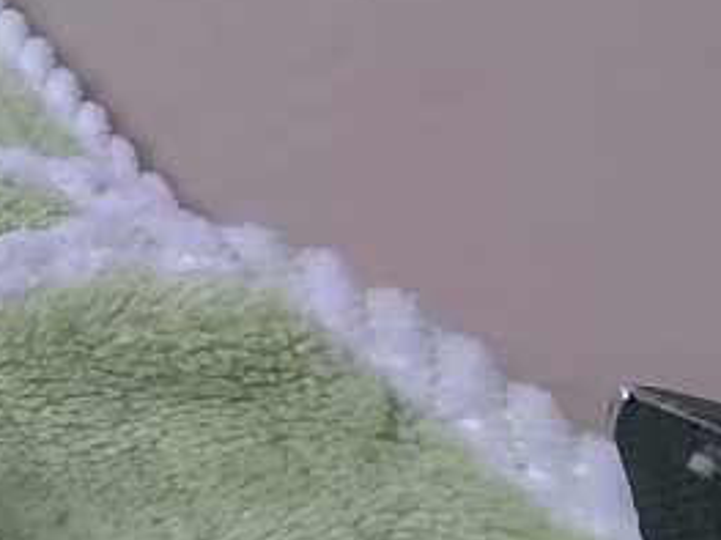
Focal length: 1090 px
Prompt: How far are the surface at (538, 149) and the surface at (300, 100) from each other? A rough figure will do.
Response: 4 cm.

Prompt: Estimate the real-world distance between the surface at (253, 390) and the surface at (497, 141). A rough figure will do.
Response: 7 cm.

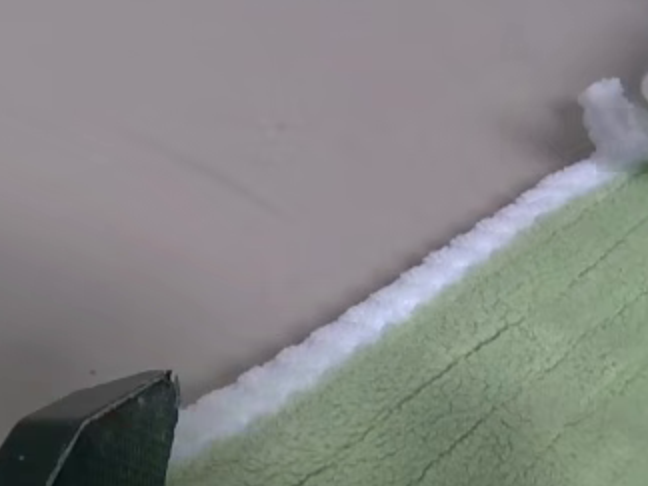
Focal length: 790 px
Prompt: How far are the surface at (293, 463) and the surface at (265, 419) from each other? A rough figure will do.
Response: 1 cm.

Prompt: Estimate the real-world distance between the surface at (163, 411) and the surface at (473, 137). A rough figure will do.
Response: 15 cm.

